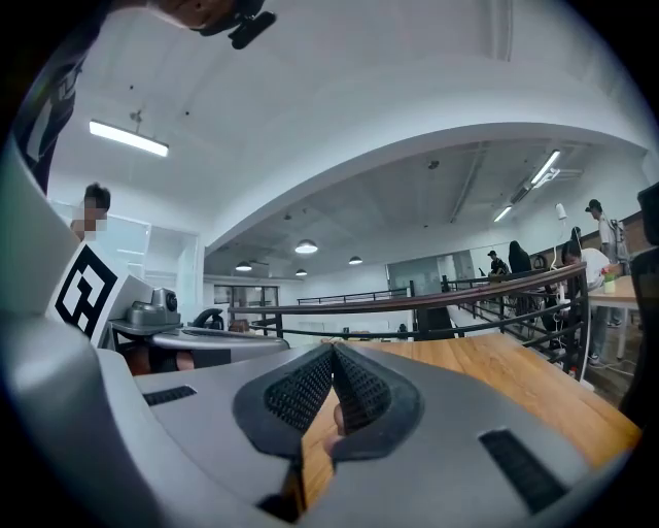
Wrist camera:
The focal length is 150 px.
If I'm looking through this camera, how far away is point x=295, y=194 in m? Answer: 1.75m.
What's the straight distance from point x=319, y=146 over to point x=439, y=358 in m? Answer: 2.14m.
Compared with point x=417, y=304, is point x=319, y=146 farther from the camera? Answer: Yes.
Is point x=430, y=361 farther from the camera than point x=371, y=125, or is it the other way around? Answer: Point x=371, y=125.
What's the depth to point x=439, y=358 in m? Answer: 0.52m.
